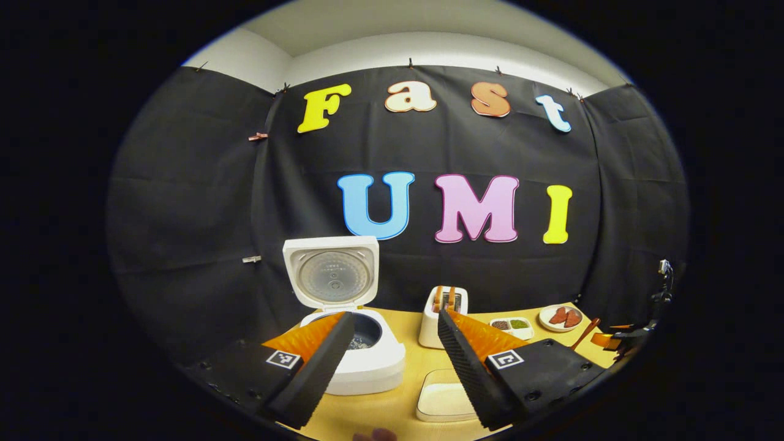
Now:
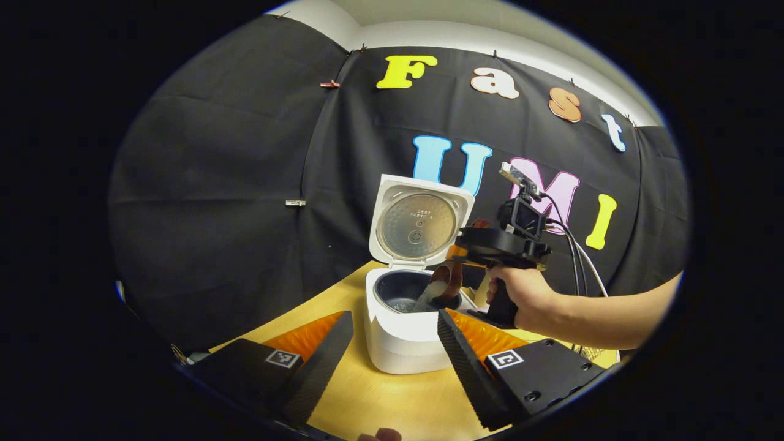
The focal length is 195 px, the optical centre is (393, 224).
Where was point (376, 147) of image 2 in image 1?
[307, 195]
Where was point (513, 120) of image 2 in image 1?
[433, 135]
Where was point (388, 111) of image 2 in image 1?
[311, 156]
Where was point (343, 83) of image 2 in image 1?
[271, 132]
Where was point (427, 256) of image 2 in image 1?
[355, 297]
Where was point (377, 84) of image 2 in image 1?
[298, 129]
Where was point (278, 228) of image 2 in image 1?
[243, 283]
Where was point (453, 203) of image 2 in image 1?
[357, 253]
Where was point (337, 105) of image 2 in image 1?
[268, 158]
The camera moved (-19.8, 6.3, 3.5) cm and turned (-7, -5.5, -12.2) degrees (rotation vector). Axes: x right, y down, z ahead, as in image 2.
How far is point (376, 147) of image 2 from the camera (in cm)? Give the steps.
In image 1: (307, 195)
Lens distortion: too large to triangulate
Estimated depth ≈ 82.6 cm
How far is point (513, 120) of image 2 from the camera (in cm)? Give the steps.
In image 1: (433, 135)
Lens distortion: too large to triangulate
Estimated depth ≈ 63.1 cm
